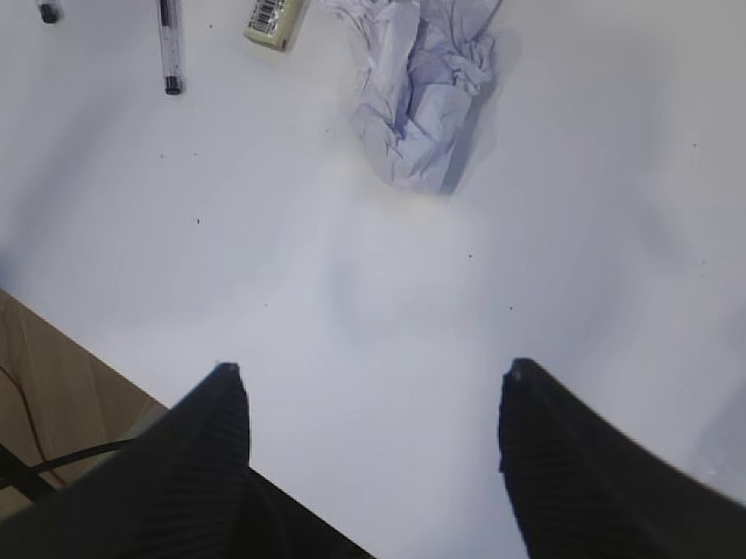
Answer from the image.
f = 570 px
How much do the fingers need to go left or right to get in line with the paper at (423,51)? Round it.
Right by 0.03 meters.
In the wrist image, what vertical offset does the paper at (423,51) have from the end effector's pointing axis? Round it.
Up by 0.05 meters.
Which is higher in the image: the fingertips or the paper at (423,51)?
The paper at (423,51).
